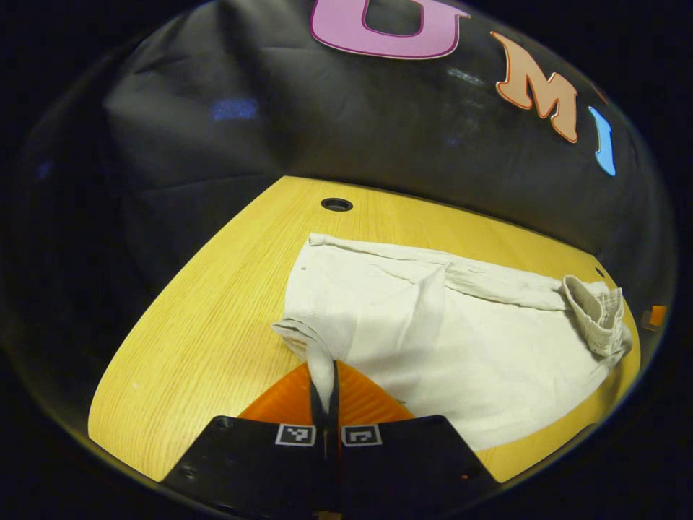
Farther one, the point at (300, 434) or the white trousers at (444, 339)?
The white trousers at (444, 339) is more distant.

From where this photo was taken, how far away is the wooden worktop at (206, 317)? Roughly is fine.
6 inches, roughly.

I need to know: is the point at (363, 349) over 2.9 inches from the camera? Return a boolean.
true

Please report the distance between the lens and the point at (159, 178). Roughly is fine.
I'd say 13 inches.

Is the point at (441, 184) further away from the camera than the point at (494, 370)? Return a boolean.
true

